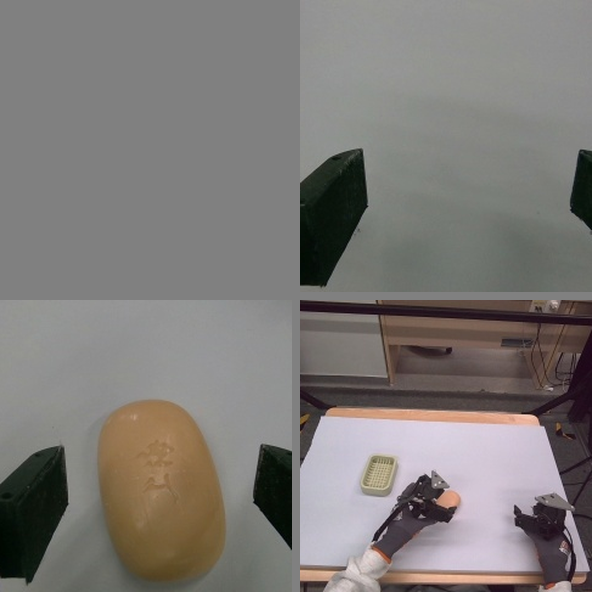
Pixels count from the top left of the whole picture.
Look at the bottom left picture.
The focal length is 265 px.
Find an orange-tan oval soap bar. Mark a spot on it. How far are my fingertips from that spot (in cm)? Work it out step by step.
Where the fingertips would meet: pixel (156, 463), depth ≈ 11.4 cm
Orange-tan oval soap bar: pixel (161, 489), depth ≈ 12.1 cm
Forward = object depth - fingertip depth = 12.1 - 11.4 = 0.7 cm
Right of the fingertips ≈ 0.3 cm
Down from the fingertips ≈ 1.2 cm
Total distance = sqrt(forward^2 + right^2 + down^2) = sqrt(0.7^2 + 0.3^2 + 1.2^2) = 1.4 cm
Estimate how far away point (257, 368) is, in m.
0.181
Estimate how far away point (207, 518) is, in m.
0.119
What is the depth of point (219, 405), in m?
0.169
